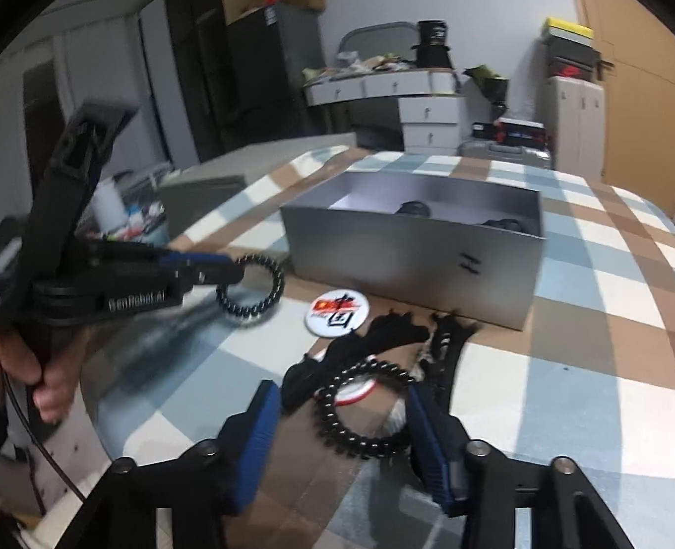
I want to know how far pixel 494,258 is from the camera. Use centimetres.

15.3 centimeters

Tell me the distance from the viewpoint to pixel 291,342. Use centimetres.

19.1 centimeters

Estimate the camera's range to pixel 565,198. Use centimetres.

34.5 centimeters

What's the depth of pixel 212,470 in this frame in centimetres?

6.5 centimeters

Would you say pixel 490,429 sits under 7.9 centimeters away from the camera?

No

